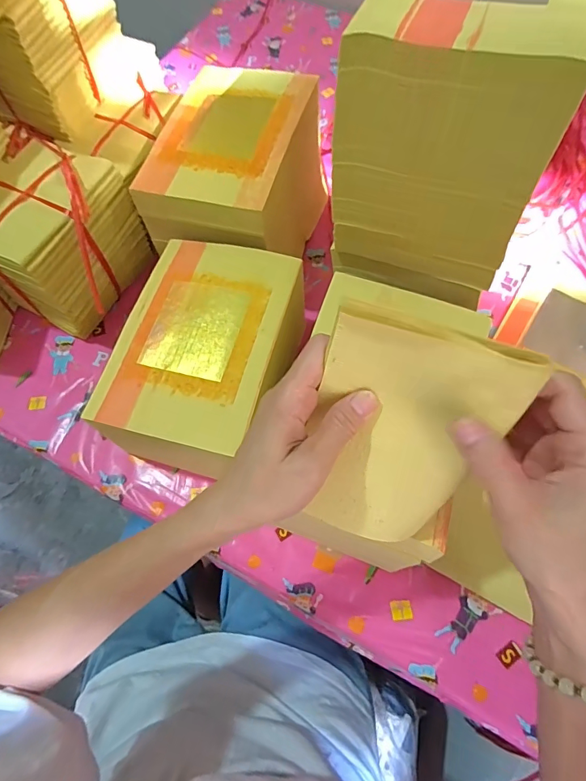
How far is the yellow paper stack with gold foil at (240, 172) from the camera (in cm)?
55.3
